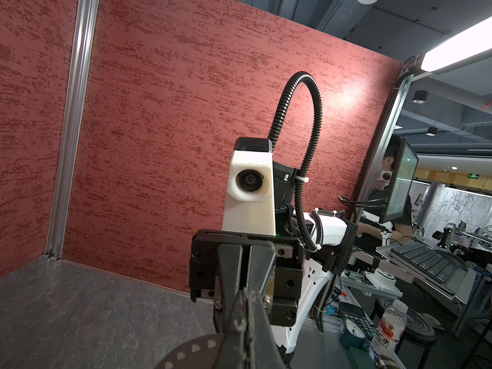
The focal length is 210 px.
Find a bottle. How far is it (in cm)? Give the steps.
Pixel: (394, 320)
Opposite edges: (379, 353), (402, 302)
Span in pixels = √((402 − 379)² + (353 − 302)²) = 56 px
True span ≈ 17.9 cm
Distance from the camera = focal length × true span ÷ span in pixels = 210 × 17.9 ÷ 56 = 67.1 cm
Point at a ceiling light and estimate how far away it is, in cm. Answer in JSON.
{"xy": [476, 40], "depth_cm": 46.5}
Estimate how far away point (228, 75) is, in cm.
68.8
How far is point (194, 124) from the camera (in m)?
0.712
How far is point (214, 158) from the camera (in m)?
0.732
